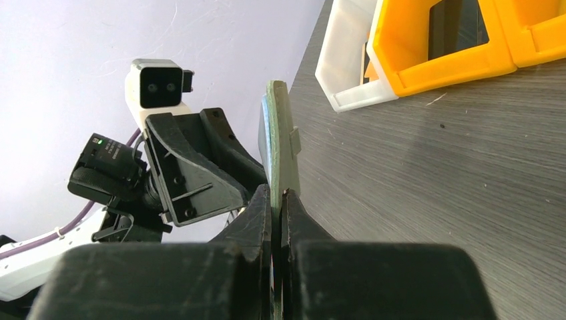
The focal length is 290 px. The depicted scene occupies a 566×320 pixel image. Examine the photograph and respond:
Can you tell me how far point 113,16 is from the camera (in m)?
0.601

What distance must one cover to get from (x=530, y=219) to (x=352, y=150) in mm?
236

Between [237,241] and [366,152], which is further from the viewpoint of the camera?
[366,152]

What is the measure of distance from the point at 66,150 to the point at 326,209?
59.3 centimetres

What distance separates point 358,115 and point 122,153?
318 mm

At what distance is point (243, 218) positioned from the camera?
3.86 inches

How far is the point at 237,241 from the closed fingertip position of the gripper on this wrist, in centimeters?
7.2

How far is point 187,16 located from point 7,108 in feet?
1.366

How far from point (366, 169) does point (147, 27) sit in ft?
1.851

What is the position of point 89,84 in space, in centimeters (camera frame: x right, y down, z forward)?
(-42.3, -16.6, 62.0)

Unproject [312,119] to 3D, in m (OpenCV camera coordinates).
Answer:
(0.054, -0.080, 0.558)

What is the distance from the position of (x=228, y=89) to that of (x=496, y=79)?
1.897 feet

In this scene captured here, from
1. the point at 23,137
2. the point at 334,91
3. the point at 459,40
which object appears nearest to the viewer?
the point at 459,40

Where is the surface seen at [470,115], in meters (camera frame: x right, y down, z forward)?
(0.181, -0.044, 0.279)

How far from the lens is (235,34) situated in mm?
694

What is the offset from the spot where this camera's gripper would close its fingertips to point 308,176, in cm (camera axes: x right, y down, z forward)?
(4.5, 1.1, 36.6)

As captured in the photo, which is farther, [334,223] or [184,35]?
[184,35]

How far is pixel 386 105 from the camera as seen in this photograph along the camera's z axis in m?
0.388

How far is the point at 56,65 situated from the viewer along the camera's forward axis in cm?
59.1

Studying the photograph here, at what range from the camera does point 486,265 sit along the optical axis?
23.2cm

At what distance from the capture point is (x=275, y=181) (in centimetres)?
11.0

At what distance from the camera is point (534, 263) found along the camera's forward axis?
20.5 cm

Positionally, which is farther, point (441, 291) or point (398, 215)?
point (398, 215)

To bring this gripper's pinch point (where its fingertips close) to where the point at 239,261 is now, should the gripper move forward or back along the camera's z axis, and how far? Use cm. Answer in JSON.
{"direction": "back", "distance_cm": 11.1}

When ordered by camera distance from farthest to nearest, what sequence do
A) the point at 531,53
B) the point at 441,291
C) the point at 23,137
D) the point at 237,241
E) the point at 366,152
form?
the point at 23,137 > the point at 366,152 > the point at 531,53 > the point at 237,241 > the point at 441,291

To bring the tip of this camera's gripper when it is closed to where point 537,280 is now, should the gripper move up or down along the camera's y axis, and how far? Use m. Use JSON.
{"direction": "down", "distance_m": 0.067}

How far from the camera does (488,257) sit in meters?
0.232
